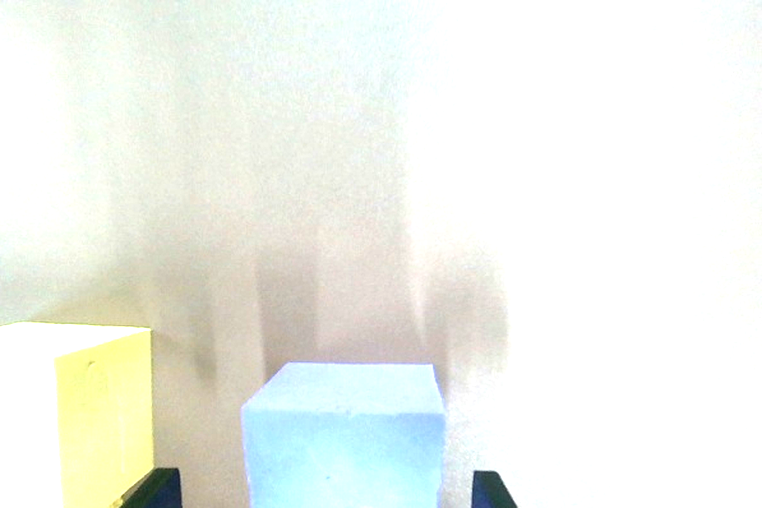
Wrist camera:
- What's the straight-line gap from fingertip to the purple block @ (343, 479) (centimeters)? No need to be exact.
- 3 cm, roughly.
